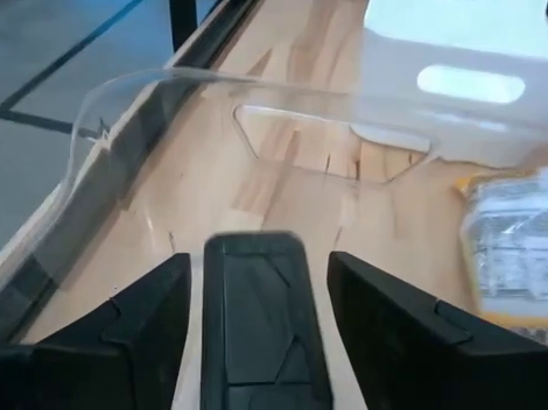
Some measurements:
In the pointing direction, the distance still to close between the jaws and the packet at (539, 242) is 0.06 meters.
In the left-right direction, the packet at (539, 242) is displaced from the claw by 0.13 meters right.
